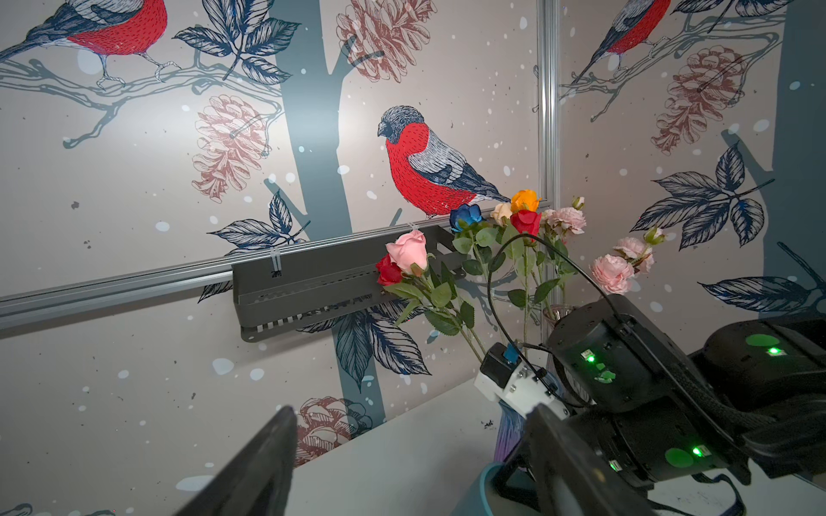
Judging by the photo, is the red rose at pixel column 388, row 269 left of the gripper fingertips or right of them?
left
If the camera-carrying gripper advances 20 cm, do the fingertips travel past the point even with the red rose at pixel column 388, row 269?
Nope.
In the direction the gripper is pointing, would moving 20 cm leave the fingertips short of the close pink rose at pixel column 408, row 251?
Yep.
